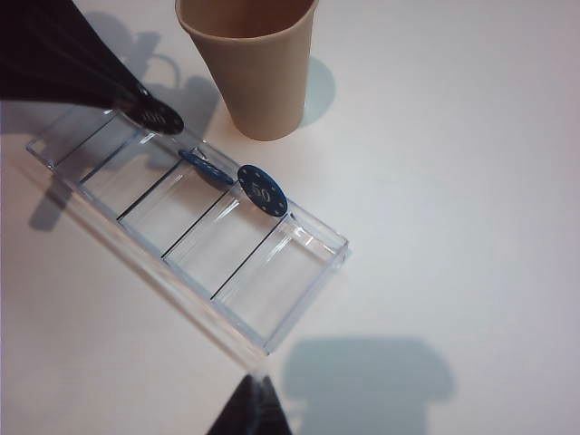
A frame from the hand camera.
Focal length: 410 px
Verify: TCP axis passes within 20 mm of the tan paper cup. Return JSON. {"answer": false}
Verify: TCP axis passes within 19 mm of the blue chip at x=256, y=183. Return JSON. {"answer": false}
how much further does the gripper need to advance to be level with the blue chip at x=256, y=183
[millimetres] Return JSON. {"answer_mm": 154}
